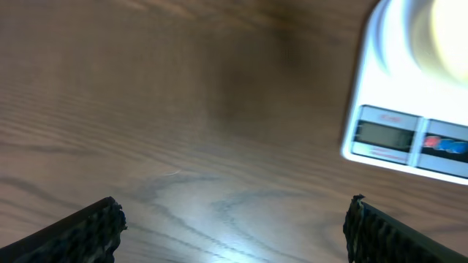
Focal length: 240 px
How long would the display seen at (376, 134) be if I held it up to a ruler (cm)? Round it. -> Estimated 6 centimeters.
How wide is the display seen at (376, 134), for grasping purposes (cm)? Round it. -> 2 centimeters or so.
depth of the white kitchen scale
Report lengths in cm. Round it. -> Looks like 25 centimeters.
